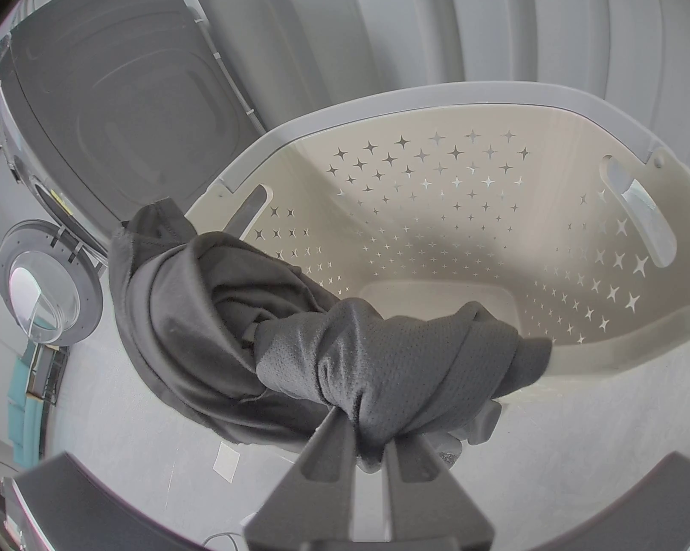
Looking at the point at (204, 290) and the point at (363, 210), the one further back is the point at (363, 210).
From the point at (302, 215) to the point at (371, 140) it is 5.5 in.
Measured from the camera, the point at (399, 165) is 10.2 in away.
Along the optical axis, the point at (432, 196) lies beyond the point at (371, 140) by 1.5 in.
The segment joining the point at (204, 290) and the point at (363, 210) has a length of 11.6 in.
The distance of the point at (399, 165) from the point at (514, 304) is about 12.7 in.
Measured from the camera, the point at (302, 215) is 12.3 in away.
